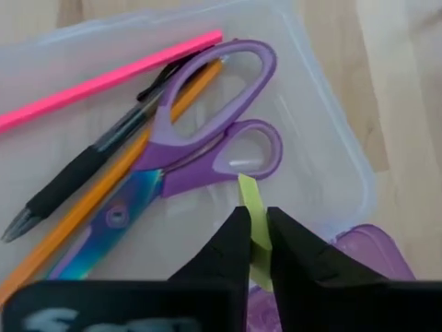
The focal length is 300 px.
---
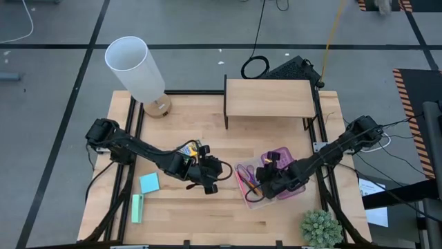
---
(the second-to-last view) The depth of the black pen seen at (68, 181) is 135 millimeters.
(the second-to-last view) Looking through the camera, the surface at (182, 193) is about 156 millimeters away.
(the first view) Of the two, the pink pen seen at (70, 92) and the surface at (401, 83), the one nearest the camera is the pink pen seen at (70, 92).
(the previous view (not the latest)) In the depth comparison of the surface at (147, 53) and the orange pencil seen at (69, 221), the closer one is the orange pencil seen at (69, 221).
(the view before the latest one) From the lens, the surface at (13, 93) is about 144 millimeters away.
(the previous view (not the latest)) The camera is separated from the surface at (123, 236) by 137 millimeters.
